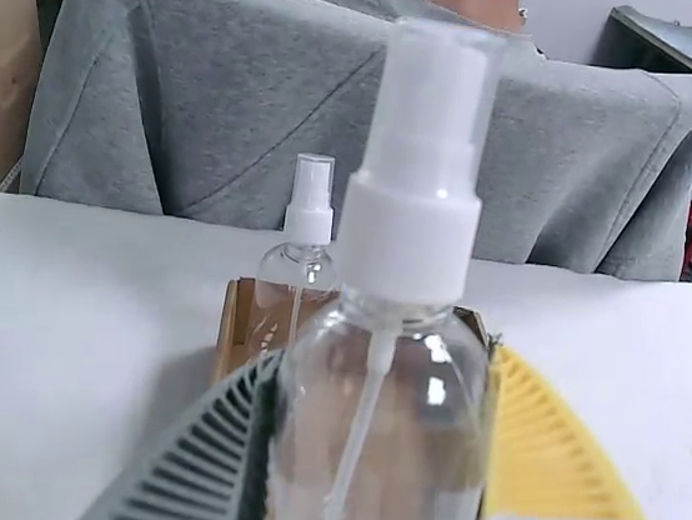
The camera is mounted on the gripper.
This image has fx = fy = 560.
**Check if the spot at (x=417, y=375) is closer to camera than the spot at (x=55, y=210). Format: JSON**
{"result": true}

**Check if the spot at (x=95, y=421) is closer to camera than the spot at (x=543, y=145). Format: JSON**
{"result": true}

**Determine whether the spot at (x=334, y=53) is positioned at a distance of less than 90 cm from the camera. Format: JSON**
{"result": true}

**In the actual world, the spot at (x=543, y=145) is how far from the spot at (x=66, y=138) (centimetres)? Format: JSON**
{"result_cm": 42.6}

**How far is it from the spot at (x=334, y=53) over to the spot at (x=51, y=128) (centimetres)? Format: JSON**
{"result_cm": 25.6}

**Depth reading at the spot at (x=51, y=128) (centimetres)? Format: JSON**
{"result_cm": 49.4}

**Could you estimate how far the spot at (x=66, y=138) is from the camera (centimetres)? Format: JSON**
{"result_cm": 49.3}

